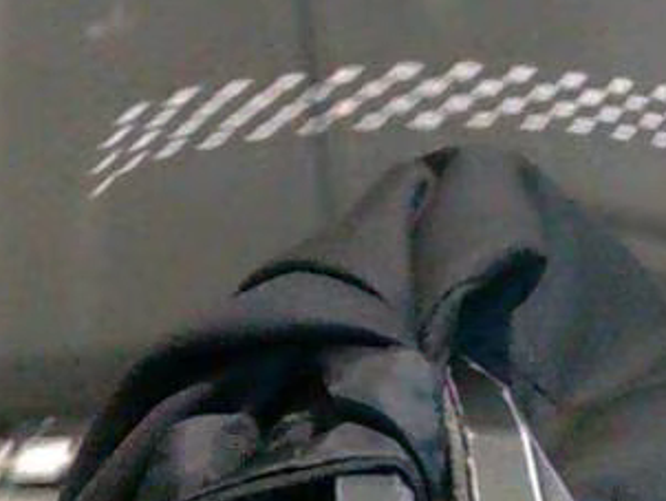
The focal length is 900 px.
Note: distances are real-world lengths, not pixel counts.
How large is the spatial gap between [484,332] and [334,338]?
0.070 ft

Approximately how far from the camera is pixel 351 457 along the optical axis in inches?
3.29

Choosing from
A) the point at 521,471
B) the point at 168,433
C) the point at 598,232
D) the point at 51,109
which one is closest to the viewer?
the point at 521,471

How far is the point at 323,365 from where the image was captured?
0.329 feet

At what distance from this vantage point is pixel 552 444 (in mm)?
118

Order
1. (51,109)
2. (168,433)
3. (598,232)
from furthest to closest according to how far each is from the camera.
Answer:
(51,109), (598,232), (168,433)

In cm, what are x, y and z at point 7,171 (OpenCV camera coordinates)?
(-12.6, -3.1, 34.2)

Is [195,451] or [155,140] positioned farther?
[155,140]

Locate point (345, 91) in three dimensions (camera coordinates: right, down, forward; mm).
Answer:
(4, -63, 359)

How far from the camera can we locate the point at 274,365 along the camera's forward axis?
107mm

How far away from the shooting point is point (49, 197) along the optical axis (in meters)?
0.347

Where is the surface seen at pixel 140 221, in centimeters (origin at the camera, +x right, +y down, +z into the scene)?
(-7.7, -1.1, 35.5)

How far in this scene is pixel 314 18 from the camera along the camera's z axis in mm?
350

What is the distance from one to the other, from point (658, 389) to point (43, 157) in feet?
0.902

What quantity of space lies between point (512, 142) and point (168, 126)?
141mm

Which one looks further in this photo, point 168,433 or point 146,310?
point 146,310

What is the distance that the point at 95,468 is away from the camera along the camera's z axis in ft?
0.381

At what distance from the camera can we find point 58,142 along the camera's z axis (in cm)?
34.3

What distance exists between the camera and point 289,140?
36.0 cm

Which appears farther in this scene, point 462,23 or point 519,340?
point 462,23

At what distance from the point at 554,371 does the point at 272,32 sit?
250 millimetres

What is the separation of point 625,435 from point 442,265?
3.2 cm
